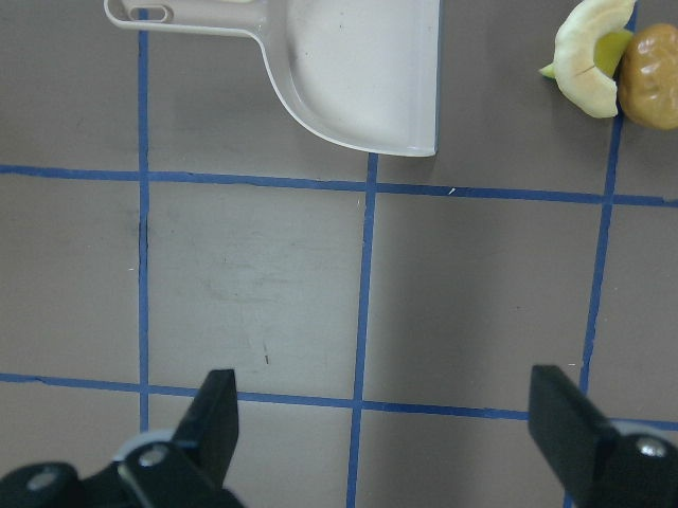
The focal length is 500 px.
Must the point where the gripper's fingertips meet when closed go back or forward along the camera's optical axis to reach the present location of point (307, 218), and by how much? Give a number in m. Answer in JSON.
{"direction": "forward", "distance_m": 0.358}

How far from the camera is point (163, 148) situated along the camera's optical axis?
51.4 centimetres

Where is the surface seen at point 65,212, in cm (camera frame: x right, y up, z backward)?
(-30.2, 4.4, -52.9)

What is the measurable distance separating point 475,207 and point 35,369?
20.33 inches

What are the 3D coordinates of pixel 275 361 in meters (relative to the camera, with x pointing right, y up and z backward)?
(-0.078, -0.118, -0.540)

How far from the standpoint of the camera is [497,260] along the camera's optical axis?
1.682 feet

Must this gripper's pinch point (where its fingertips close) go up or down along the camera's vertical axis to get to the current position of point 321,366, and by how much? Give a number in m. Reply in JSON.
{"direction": "down", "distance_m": 0.085}

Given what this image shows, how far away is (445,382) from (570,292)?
0.161 metres

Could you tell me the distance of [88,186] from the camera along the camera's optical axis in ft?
1.718

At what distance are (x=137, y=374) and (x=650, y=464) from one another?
55.2cm

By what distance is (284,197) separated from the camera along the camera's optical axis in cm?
51.5

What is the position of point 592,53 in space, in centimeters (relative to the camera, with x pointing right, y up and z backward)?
(21.4, 17.5, -43.2)

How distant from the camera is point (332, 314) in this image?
52.9 centimetres

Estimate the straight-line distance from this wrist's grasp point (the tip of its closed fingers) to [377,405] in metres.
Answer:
0.403

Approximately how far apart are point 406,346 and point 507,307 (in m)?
0.114

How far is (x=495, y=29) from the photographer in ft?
1.583

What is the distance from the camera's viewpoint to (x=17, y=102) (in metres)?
0.515

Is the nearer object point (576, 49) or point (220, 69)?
point (576, 49)

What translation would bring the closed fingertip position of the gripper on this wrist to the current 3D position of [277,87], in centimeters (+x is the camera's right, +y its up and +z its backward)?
(-7.6, 19.0, -29.3)

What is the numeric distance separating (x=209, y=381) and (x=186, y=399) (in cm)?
46.0

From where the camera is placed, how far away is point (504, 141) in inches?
19.55

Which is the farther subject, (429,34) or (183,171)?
(183,171)

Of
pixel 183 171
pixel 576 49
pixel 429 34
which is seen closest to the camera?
pixel 576 49

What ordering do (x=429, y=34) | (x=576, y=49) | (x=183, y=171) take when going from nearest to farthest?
(x=576, y=49), (x=429, y=34), (x=183, y=171)

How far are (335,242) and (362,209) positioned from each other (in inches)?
1.79

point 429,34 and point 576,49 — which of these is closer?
point 576,49

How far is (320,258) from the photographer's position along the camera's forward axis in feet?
1.712
